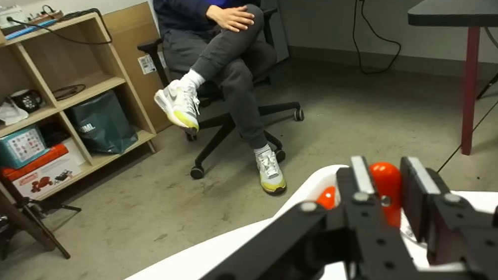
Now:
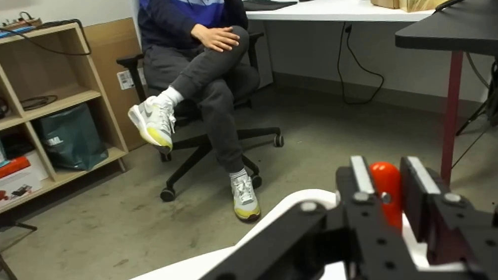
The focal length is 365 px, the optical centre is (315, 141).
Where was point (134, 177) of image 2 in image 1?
[164, 158]
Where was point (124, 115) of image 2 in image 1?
[149, 100]
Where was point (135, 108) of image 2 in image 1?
[160, 93]
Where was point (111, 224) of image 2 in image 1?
[147, 203]
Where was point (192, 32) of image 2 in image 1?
[207, 13]
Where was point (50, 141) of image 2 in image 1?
[83, 128]
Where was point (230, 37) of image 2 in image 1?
[245, 16]
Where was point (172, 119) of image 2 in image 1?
[196, 101]
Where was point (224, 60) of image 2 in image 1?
[241, 40]
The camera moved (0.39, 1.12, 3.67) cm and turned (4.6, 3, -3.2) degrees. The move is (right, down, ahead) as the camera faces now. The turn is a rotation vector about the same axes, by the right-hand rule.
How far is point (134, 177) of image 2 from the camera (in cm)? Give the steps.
In image 1: (164, 158)
Lens distortion: small
With the camera's turn undone = (164, 158) rotated by (-4.6, -3, 3.2) degrees = (139, 179)
Parallax in x = 139 - 134 = 5 px, too small to triangulate
Depth by eye: about 200.4 cm
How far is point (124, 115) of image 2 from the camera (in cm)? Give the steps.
In image 1: (149, 100)
Lens distortion: small
With the camera's turn undone = (149, 100) rotated by (-4.6, -3, 3.2) degrees = (128, 119)
Parallax in x = 128 - 124 = 4 px, too small to triangulate
Depth by eye: about 214.7 cm
